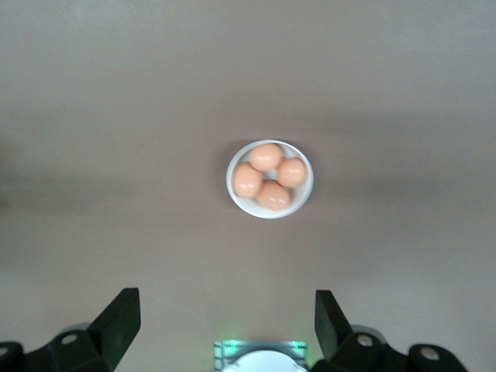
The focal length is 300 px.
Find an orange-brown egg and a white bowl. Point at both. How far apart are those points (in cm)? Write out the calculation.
Orange-brown egg: pixel (246, 180), depth ~ 42.1 cm
White bowl: pixel (300, 194), depth ~ 44.2 cm
Gap in the image plane ~ 8.1 cm
Depth gap = 44.2 - 42.1 = 2.1 cm
Straight-line distance = sqrt(gap in the image plane**2 + depth gap**2) = sqrt(8.1**2 + 2.1**2) = 8.4 cm
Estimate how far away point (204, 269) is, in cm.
54.5
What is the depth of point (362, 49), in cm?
39.6
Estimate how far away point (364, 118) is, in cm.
43.3
